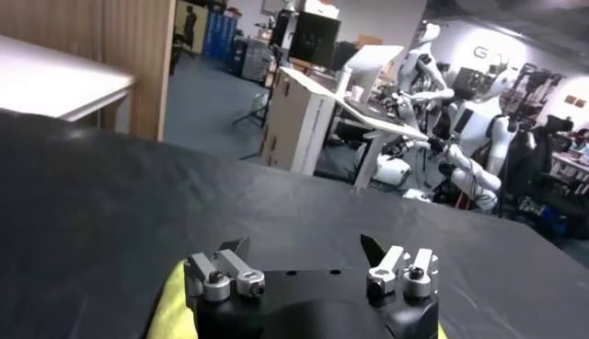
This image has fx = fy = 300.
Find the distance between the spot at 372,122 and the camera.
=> About 1.434 m from the camera.
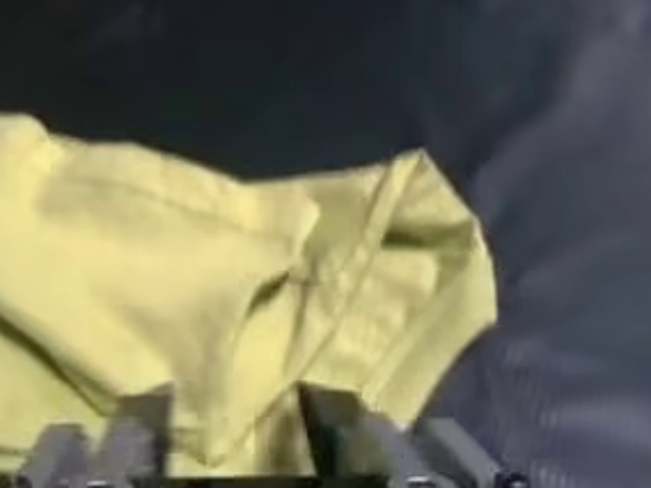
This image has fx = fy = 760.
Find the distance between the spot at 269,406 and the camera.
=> About 0.251 m from the camera.
